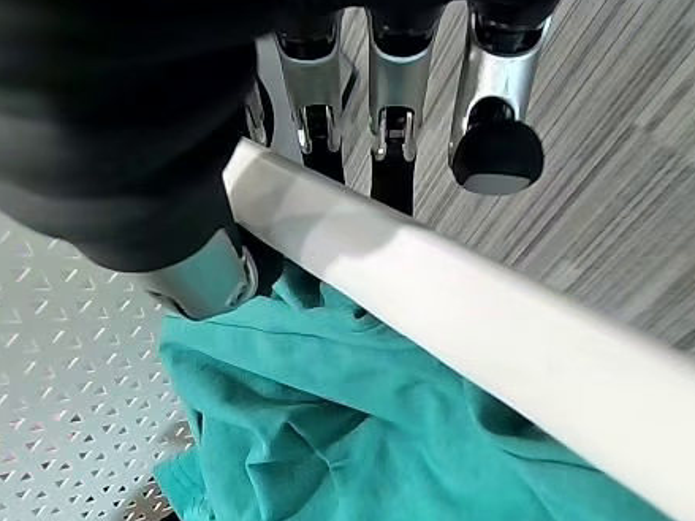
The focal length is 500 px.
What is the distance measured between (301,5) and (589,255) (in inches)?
29.07

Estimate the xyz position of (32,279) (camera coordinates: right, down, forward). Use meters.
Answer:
(-0.106, 0.007, 0.168)

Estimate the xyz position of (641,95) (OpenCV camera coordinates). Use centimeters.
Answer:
(38.7, -21.6, 67.6)

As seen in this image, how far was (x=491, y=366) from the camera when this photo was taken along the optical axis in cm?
9.3

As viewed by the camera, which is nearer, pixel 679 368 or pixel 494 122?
pixel 679 368

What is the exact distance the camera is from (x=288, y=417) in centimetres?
18.7

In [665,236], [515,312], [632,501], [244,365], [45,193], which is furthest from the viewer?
[665,236]

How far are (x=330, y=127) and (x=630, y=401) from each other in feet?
0.361

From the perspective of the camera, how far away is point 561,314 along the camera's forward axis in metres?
0.086

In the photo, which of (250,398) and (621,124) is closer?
(250,398)

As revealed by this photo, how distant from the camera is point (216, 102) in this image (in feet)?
0.230

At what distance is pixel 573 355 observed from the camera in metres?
0.084

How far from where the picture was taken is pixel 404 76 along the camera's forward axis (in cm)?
13.6

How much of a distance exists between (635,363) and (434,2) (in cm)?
7.0

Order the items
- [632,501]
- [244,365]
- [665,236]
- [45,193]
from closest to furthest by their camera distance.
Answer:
1. [45,193]
2. [632,501]
3. [244,365]
4. [665,236]

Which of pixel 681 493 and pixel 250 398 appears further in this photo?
pixel 250 398

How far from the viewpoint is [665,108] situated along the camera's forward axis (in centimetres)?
65.2

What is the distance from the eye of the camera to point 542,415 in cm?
8.7

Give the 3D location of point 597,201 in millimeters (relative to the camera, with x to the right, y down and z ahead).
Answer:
(353, -82, 717)

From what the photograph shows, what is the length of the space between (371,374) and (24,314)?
0.403 ft

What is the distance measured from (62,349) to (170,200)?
147mm

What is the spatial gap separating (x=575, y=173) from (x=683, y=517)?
745 mm

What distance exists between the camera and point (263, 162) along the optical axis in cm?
12.8
